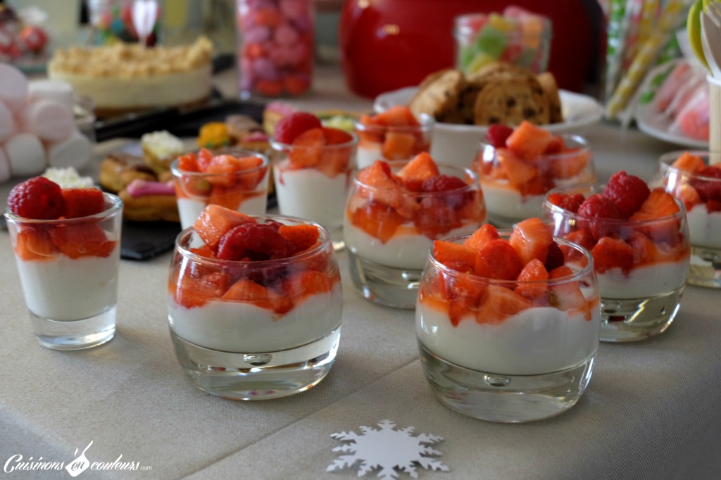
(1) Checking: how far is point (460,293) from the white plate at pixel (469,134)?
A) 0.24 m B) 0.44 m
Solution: B) 0.44 m
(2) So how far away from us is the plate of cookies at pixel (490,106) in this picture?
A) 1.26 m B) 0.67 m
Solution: A) 1.26 m
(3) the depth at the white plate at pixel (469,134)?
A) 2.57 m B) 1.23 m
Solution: B) 1.23 m
